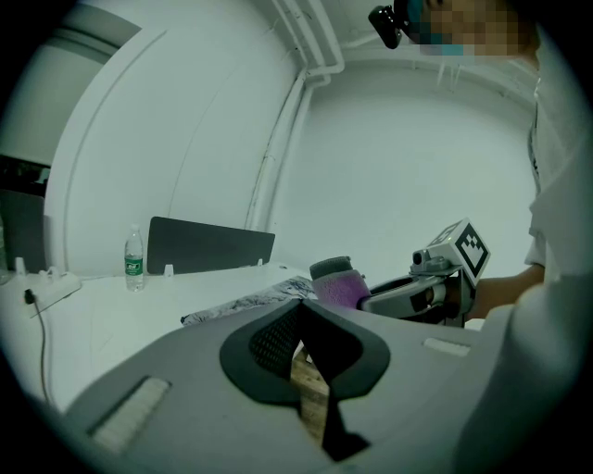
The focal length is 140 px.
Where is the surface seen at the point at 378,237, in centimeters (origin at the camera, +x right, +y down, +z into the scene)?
(63.4, 3.1, 101.7)

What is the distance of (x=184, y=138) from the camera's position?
47.8 cm

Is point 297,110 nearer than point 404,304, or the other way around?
point 404,304

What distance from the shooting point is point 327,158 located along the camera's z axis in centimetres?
116.2

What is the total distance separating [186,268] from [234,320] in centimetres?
68.6

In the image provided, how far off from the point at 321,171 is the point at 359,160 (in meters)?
0.35

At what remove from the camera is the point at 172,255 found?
475 mm

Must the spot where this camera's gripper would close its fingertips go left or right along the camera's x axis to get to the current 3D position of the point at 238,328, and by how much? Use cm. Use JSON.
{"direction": "left", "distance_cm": 3.9}

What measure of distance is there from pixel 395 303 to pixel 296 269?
1.05 meters

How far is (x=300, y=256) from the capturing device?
1.20 meters

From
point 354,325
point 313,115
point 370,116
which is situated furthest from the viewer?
point 313,115

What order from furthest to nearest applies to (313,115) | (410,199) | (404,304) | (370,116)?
1. (313,115)
2. (370,116)
3. (410,199)
4. (404,304)

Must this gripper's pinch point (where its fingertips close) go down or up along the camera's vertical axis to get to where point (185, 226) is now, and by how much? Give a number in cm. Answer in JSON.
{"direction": "up", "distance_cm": 8.4}

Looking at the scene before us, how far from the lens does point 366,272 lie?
40.86 inches

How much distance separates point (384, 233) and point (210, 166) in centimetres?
126.9

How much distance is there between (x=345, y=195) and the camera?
1112 millimetres

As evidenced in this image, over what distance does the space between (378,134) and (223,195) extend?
4.576ft

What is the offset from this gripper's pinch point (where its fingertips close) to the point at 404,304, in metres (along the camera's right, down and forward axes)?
(0.109, 0.025, 0.013)

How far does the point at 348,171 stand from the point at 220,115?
1023mm

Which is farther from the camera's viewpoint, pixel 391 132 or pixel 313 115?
pixel 313 115

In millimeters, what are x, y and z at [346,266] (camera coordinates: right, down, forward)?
(59, 41, 165)

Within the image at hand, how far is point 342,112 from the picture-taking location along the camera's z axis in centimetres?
114.6

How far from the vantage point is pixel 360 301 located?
0.14 meters

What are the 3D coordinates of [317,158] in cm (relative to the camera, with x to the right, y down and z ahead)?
(17.5, -68.9, 118.8)

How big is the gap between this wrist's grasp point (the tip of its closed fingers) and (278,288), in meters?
0.66

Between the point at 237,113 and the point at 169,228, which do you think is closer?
the point at 169,228

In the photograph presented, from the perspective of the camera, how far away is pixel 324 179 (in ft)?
3.81
